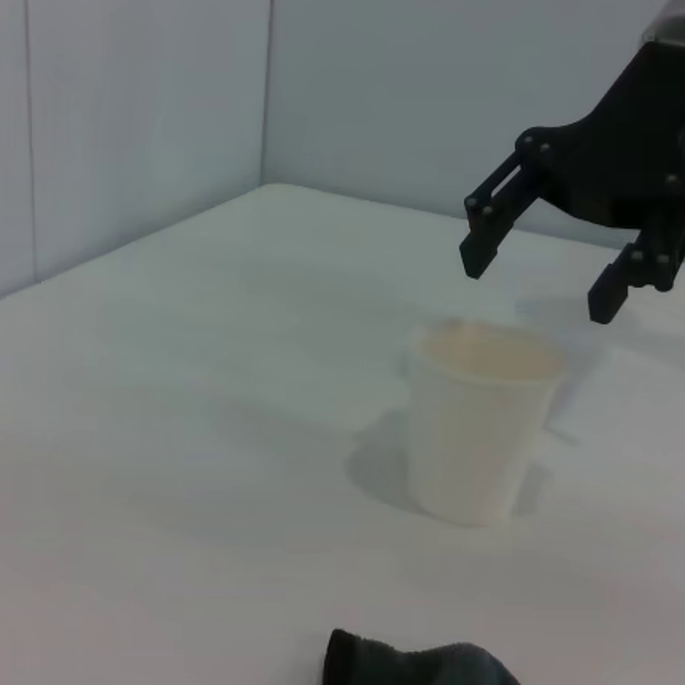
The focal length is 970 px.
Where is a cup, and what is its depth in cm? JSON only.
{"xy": [477, 423], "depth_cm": 43.6}
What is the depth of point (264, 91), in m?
1.011
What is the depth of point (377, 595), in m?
0.406
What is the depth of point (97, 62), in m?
0.734
